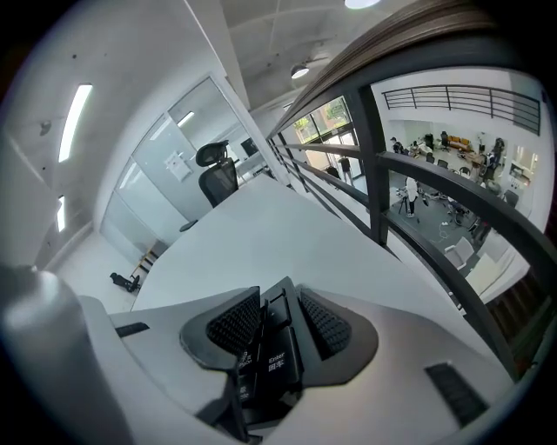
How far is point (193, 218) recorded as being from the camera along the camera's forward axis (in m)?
2.31

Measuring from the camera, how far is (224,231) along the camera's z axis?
0.37m

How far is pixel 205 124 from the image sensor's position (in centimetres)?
292.0

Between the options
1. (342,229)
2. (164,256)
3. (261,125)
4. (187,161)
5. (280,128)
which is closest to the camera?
(342,229)

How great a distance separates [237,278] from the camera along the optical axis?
0.20 metres

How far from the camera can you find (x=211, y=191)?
821 mm

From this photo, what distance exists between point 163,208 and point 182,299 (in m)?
2.76

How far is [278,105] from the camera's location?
348.4 cm

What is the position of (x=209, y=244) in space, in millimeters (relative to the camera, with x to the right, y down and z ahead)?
(-208, 60, 361)

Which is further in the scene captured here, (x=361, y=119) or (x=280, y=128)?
(x=280, y=128)

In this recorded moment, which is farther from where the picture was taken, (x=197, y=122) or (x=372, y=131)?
(x=197, y=122)

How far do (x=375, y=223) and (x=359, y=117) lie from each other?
0.994 feet

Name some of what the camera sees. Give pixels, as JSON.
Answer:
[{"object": "Enter key", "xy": [277, 358]}]

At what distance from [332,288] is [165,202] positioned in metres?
2.93

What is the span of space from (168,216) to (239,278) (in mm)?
2920

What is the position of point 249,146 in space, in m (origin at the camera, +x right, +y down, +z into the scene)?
(-0.800, -2.071, 3.141)

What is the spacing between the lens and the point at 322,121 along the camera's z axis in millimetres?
3917

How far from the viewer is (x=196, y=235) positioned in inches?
20.04
